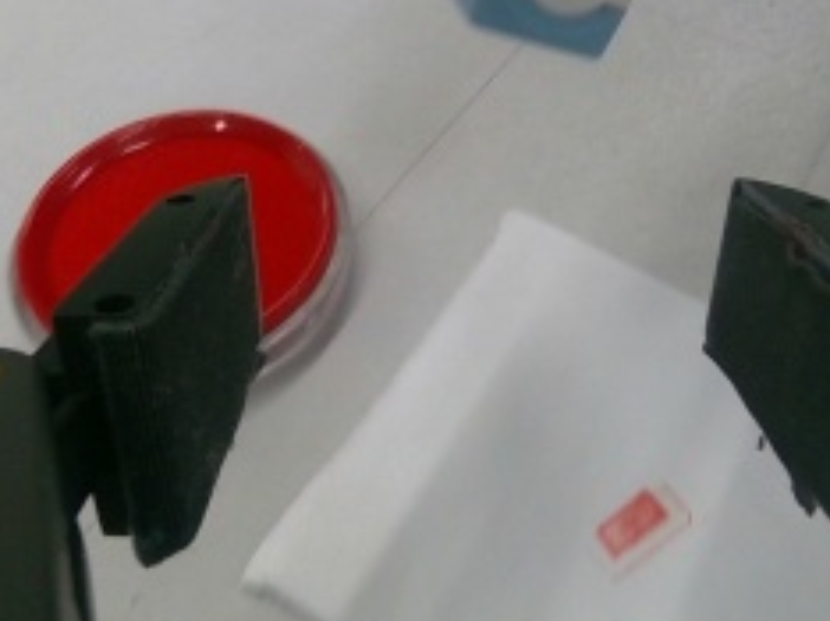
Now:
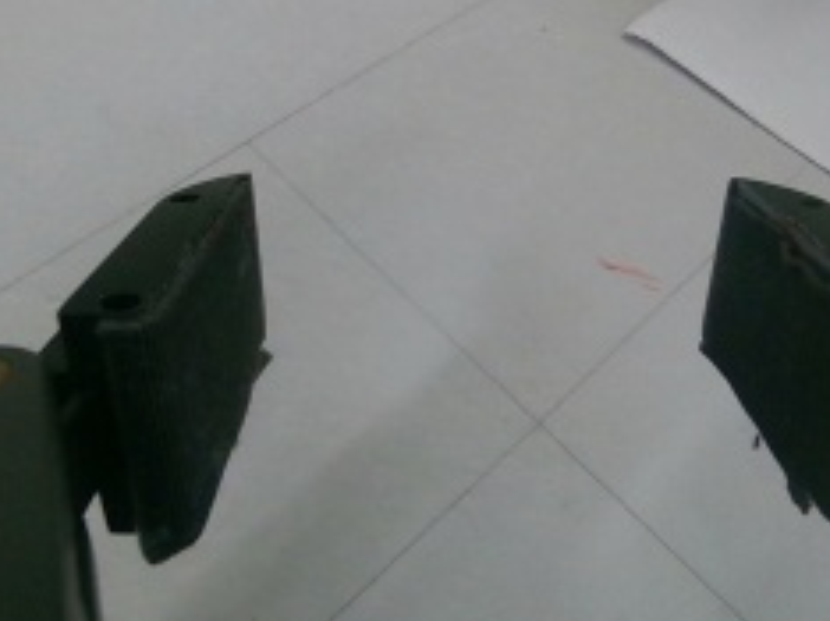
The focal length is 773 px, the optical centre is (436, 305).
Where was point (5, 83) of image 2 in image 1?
out of view
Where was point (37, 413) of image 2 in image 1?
on the gripper
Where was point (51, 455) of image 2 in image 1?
on the gripper
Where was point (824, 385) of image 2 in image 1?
on the gripper
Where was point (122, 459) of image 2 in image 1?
on the gripper
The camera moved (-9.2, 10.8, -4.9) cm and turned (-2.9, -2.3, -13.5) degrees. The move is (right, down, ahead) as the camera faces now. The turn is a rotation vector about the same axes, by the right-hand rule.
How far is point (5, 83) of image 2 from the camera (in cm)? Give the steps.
In image 1: out of view, so can't triangulate
Depth by eye ≈ 18.1 cm
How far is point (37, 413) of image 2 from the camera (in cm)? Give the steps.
In image 1: it moves with the camera, so can't triangulate
Depth by eye ≈ 6.8 cm
